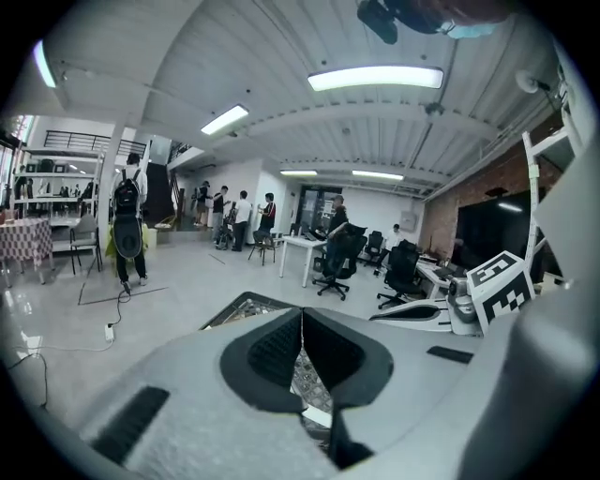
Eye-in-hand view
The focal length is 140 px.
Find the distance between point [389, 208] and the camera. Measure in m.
4.205 metres.

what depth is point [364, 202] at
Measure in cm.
450.8 centimetres.

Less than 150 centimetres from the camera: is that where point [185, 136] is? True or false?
False.

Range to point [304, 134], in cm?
254.8 centimetres.

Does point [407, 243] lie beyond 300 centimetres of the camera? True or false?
False.

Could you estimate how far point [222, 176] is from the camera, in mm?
4442 millimetres.

